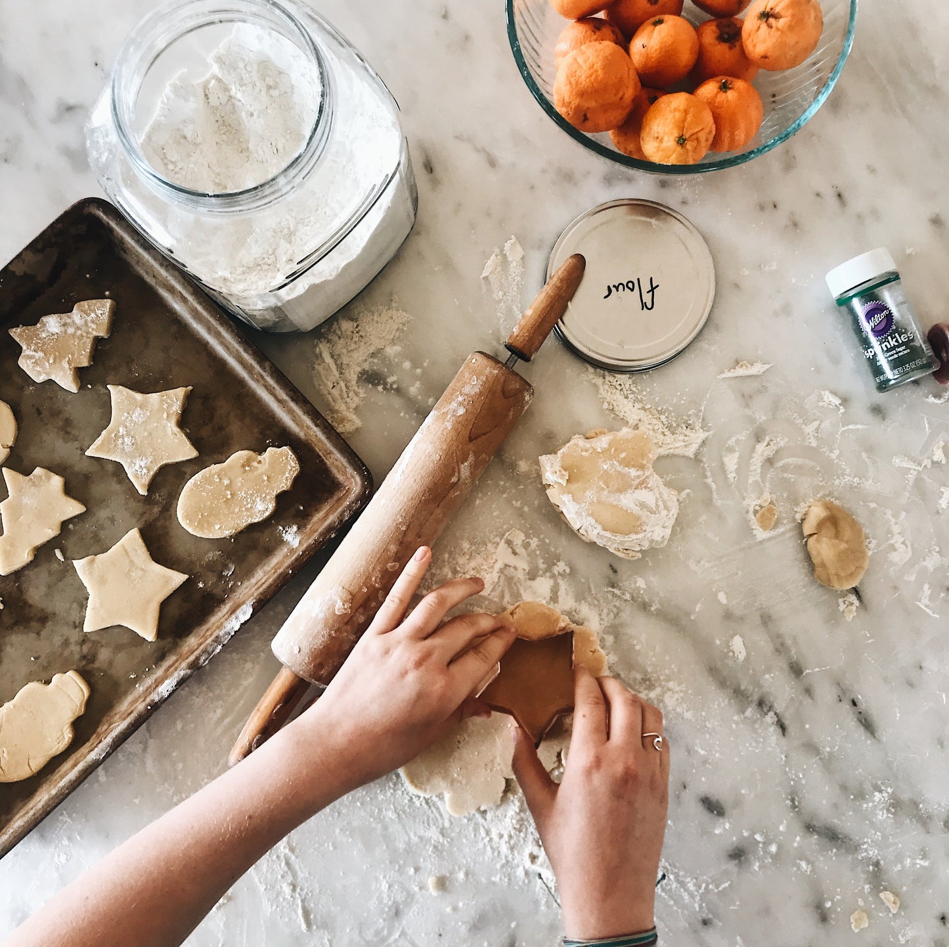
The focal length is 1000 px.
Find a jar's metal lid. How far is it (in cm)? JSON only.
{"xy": [634, 284], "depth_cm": 70.9}
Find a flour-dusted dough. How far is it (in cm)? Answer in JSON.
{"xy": [492, 738], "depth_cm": 69.3}
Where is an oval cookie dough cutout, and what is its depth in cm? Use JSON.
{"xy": [236, 492], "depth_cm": 68.4}
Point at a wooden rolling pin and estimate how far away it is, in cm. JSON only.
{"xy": [407, 512], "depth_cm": 64.2}
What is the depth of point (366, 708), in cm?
62.3
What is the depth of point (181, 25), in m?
0.62
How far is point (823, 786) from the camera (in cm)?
70.0
